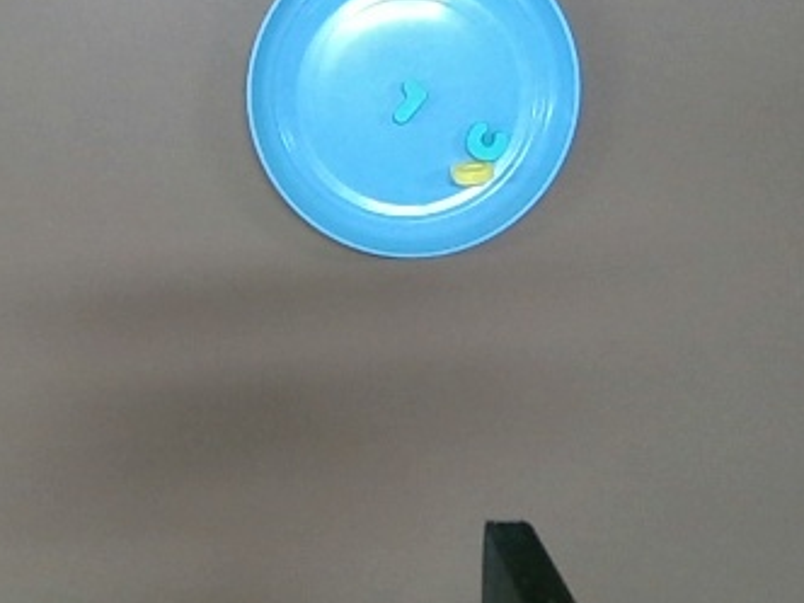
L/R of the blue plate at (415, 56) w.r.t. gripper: Right.
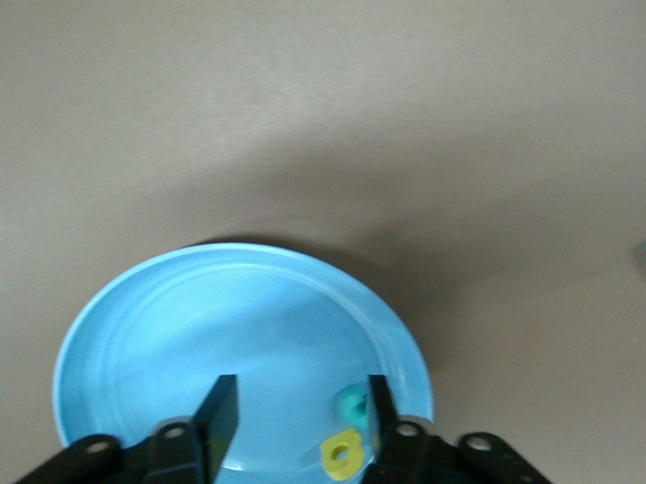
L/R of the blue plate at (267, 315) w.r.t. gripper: Left.
